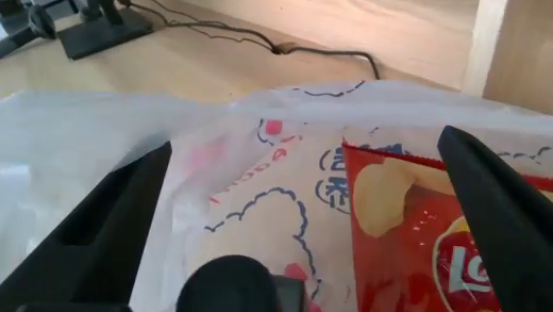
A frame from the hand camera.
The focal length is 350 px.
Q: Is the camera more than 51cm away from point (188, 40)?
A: yes
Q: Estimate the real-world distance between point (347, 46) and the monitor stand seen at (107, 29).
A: 53.0cm
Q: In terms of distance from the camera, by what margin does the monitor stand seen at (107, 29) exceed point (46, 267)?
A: 66.0cm
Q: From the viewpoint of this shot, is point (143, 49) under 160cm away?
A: yes
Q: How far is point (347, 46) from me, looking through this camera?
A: 48.2cm
